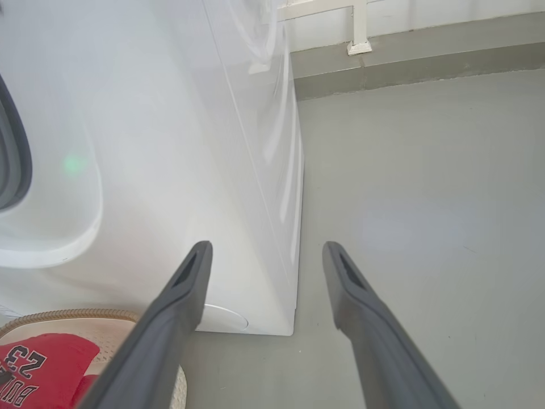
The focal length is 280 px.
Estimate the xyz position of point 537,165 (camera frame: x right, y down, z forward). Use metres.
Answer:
(0.485, -0.072, 0.513)

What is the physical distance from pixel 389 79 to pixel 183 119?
80.4cm

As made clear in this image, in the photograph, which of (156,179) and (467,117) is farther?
(467,117)

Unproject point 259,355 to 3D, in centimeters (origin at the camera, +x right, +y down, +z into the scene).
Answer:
(-1.8, 21.3, 38.8)

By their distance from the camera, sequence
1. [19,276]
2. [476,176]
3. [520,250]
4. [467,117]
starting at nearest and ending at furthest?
1. [19,276]
2. [520,250]
3. [476,176]
4. [467,117]

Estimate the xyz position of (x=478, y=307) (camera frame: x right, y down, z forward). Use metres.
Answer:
(0.274, 0.136, 0.375)

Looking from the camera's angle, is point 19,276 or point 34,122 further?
point 19,276

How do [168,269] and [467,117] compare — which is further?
[467,117]

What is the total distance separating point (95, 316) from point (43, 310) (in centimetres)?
16.6

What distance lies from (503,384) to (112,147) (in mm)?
456

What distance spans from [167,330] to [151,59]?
0.117 metres

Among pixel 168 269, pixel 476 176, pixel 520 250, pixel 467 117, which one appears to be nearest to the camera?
pixel 168 269

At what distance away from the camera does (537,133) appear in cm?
56.7

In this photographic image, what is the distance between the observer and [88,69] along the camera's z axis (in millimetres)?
127

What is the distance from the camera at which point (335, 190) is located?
0.577 meters

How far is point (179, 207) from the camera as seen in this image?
0.646 feet

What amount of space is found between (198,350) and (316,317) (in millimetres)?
183

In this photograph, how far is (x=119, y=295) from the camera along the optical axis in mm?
335

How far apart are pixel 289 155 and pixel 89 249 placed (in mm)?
280

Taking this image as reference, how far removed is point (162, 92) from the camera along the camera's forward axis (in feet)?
0.437

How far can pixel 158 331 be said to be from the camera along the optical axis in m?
0.060

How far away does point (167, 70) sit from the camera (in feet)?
0.410

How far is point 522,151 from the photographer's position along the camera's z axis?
54.2cm
